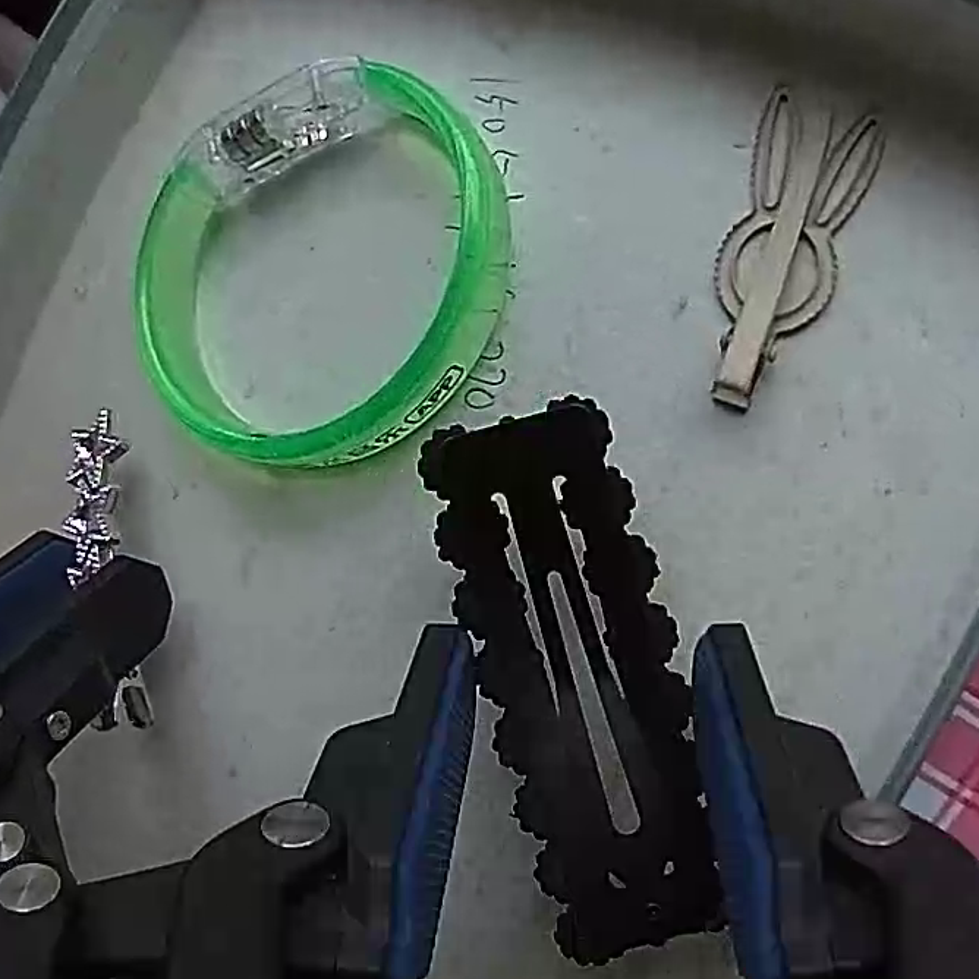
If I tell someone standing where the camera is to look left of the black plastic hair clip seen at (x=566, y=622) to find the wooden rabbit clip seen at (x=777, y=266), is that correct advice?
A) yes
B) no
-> B
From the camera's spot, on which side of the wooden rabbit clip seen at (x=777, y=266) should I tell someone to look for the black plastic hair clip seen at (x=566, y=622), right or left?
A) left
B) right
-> A
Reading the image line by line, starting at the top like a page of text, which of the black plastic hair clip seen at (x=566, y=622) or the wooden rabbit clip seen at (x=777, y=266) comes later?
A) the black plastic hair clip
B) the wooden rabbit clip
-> A
